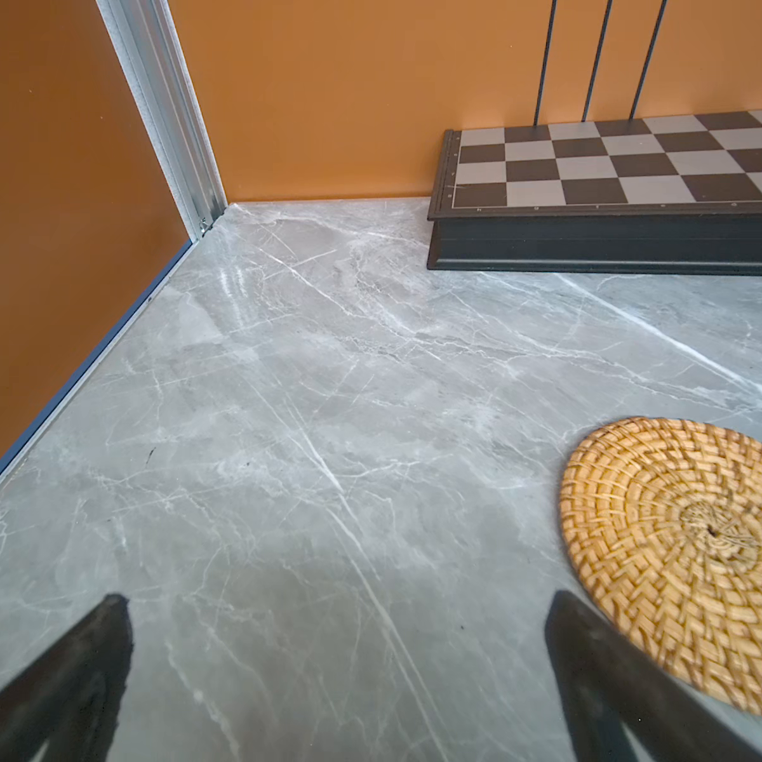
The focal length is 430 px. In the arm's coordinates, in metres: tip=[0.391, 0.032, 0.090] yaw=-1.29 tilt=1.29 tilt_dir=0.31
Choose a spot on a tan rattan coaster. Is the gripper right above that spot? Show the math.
Tan rattan coaster: pixel (729, 559)
Spot straight below the gripper: (362, 709)
Gap right in the image ~ 0.138 m
Gap up in the image ~ 0.036 m
Image right, in the arm's axes = (cos(yaw), sin(yaw)) = (cos(-1.29), sin(-1.29)) = (0.277, -0.961)
Image up, in the arm's axes = (-sin(yaw), cos(yaw)) = (0.961, 0.277)
Move = gap right * image right + gap up * image up = 0.138 * (0.277, -0.961) + 0.036 * (0.961, 0.277) = (0.073, -0.123) m
Target = tip + move = (0.391, 0.032) + (0.073, -0.123) = (0.464, -0.091) m
Distance to move = sqrt(0.073**2 + (-0.123)**2) = 0.143 m
Lined up (within 0.02 m)? 0.143 >= 0.02, so no
